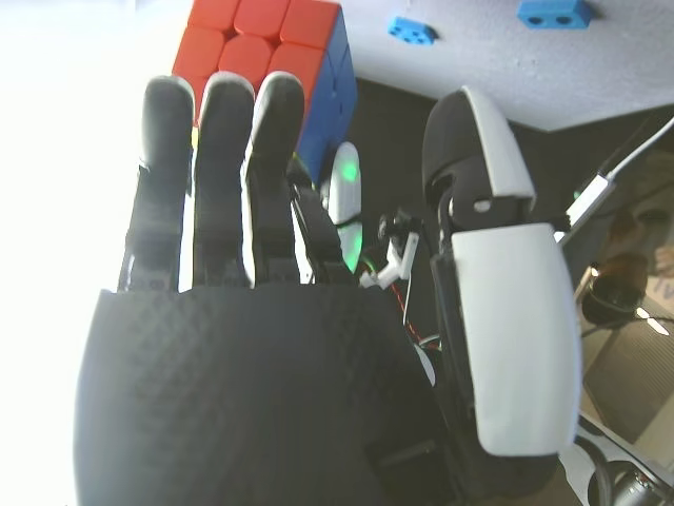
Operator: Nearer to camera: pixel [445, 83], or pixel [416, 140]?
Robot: Pixel [445, 83]
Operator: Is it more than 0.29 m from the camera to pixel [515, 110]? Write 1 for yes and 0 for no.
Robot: 1
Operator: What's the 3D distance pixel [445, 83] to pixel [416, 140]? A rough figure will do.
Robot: Approx. 0.25 m
